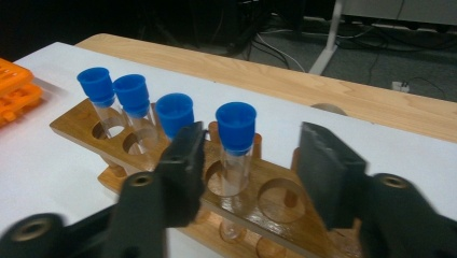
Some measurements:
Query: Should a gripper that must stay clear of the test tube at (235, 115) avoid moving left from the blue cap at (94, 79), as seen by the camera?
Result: no
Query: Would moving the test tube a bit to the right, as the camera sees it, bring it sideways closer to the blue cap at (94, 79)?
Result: no
